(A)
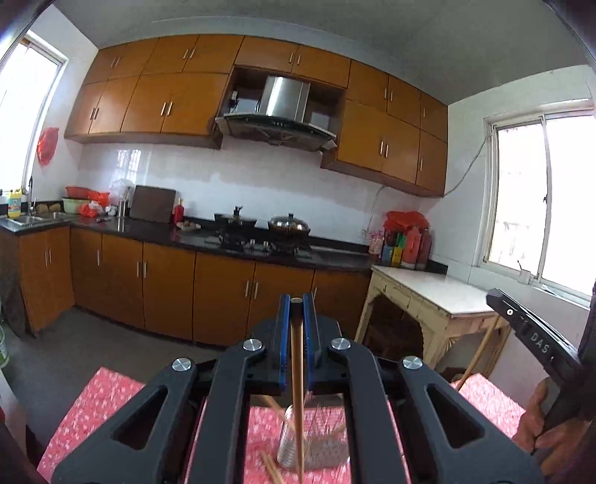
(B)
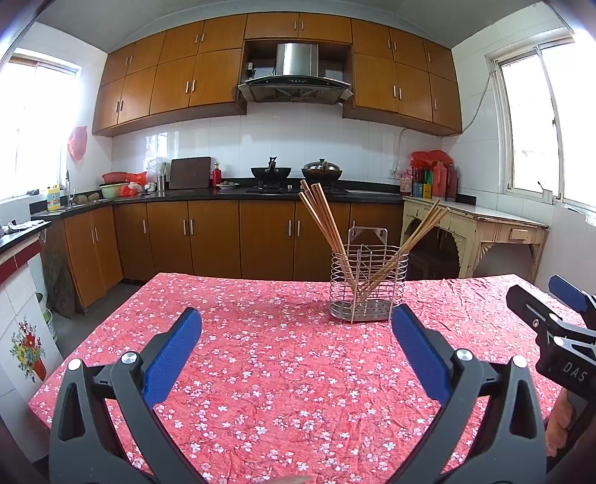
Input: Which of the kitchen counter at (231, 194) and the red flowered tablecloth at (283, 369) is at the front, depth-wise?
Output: red flowered tablecloth
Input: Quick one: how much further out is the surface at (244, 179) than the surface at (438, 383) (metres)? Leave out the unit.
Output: 1.88
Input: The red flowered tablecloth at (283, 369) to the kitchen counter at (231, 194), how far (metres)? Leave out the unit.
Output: 1.36
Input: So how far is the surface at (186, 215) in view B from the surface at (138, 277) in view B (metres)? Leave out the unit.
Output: 0.76
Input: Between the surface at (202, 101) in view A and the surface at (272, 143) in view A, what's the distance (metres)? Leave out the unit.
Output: 0.66
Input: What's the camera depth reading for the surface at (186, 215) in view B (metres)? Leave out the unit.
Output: 1.46
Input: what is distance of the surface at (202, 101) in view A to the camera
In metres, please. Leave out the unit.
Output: 1.30
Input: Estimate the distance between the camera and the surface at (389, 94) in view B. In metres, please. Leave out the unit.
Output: 1.45
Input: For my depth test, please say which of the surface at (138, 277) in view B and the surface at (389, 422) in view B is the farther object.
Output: surface at (138, 277) in view B
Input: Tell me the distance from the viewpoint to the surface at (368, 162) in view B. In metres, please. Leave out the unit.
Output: 1.95
